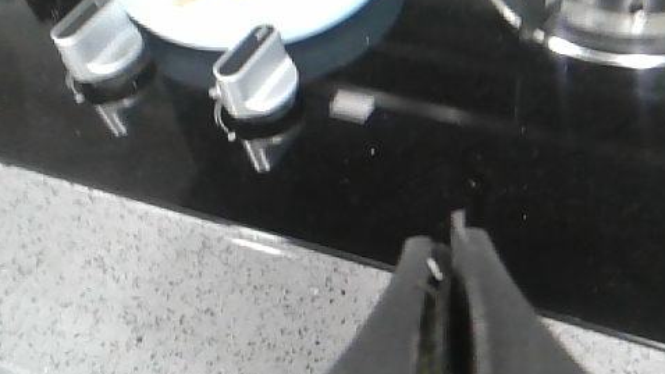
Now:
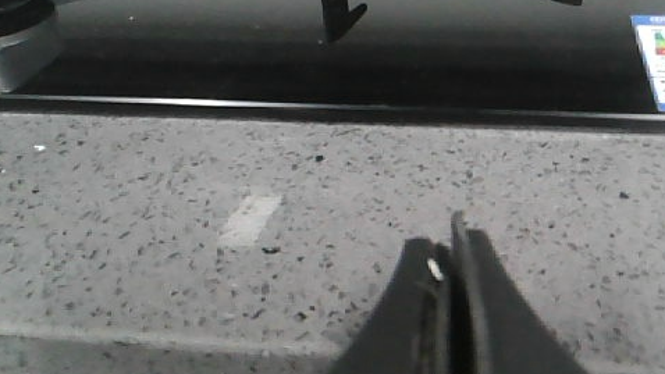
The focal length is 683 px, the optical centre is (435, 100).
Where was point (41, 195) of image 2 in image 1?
[320, 346]
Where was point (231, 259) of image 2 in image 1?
out of view
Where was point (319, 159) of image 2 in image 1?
hidden
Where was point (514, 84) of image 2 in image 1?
out of view
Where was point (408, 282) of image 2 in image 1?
on the gripper
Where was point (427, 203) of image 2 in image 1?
out of view
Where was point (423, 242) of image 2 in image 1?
on the gripper
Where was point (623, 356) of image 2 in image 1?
out of view
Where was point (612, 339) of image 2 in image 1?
out of view
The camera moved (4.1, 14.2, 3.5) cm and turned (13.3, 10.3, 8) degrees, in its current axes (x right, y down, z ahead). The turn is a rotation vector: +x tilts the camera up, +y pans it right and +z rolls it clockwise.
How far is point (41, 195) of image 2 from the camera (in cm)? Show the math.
In image 1: (320, 346)
Lens distortion: small
Corrected for the turn = (320, 346) rotated by (-13.3, -10.3, -8) degrees = (219, 590)
Shift in y = 590 - 195 = 395 px
Pixels from centre = 590 - 100 = 490 px
Depth = (focal length * move down - pixels from centre * move ahead) / shift = (683 * 14.2 - 490 * 3.5) / 395 = (9698.6 - 1715) / 395 = 7983.6 / 395 = 20.2 cm
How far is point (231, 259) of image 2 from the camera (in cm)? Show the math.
In image 1: out of view, so can't triangulate
Depth: about 18.0 cm
